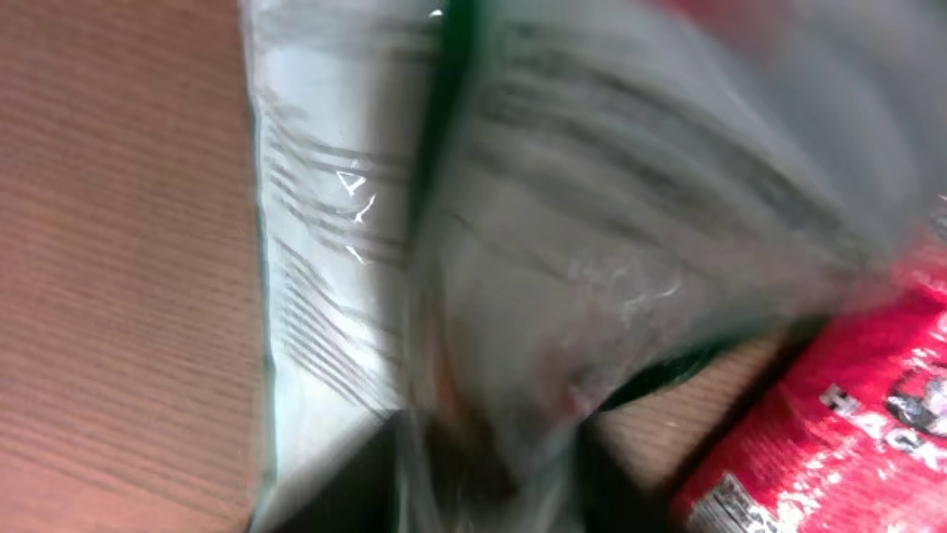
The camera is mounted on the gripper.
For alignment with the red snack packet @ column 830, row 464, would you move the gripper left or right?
Right.
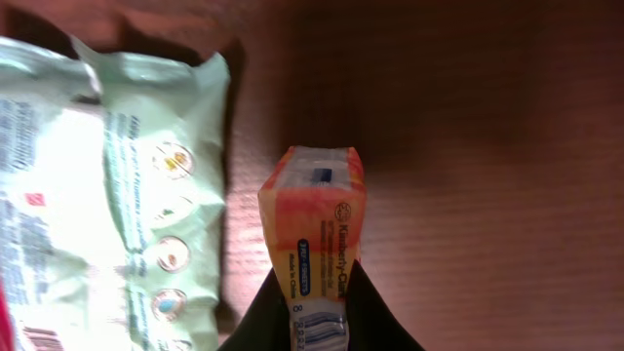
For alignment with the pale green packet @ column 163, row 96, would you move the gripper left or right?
Left.
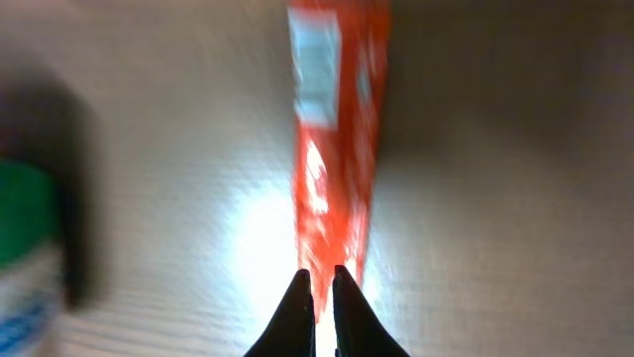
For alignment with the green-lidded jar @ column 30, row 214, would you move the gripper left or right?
Left.
